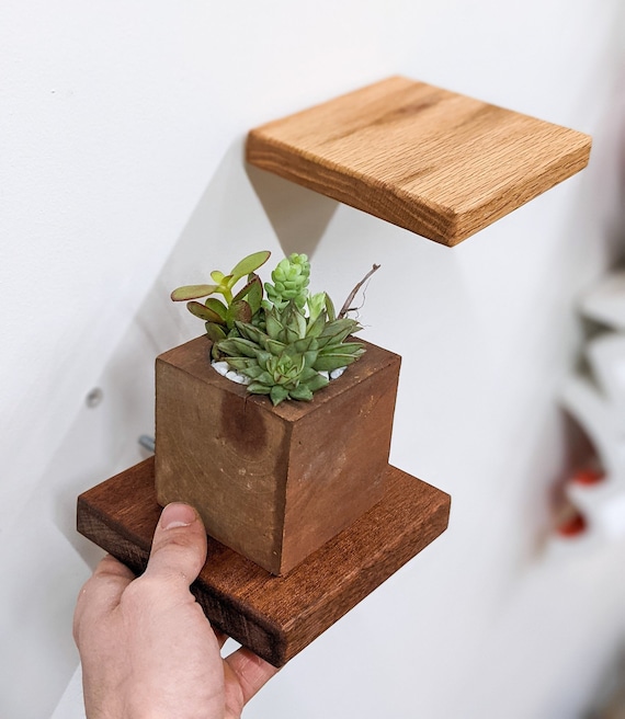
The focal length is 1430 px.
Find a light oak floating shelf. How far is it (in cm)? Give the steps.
Location: (421, 156)
Endpoints: (247, 143), (582, 166)
Size in the image = √((582 − 247)² + (166 − 143)²) = 336 px
True size ≈ 18.4 cm
Distance from the camera = focal length × true size / size in the image = 1430 × 18.4 / 336 = 78.3 cm
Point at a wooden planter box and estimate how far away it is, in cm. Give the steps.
Location: (273, 453)
Endpoints: (157, 446), (387, 459)
Size in the image = √((387 − 157)² + (459 − 446)²) = 230 px
True size ≈ 11.4 cm
Distance from the camera = focal length × true size / size in the image = 1430 × 11.4 / 230 = 70.9 cm
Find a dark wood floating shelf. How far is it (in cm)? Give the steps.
Location: (265, 593)
Endpoints: (78, 527), (443, 531)
Size in the image = √((443 − 78)² + (531 − 527)²) = 365 px
True size ≈ 18.7 cm
Distance from the camera = focal length × true size / size in the image = 1430 × 18.7 / 365 = 73.3 cm
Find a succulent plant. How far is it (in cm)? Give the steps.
Location: (275, 327)
Endpoints: (179, 287), (343, 366)
Size in the image = √((343 − 179)² + (366 − 287)²) = 182 px
True size ≈ 8.8 cm
Distance from the camera = focal length × true size / size in the image = 1430 × 8.8 / 182 = 69.1 cm
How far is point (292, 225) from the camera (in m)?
0.858
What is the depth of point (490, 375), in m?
1.148
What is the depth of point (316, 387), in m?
0.686
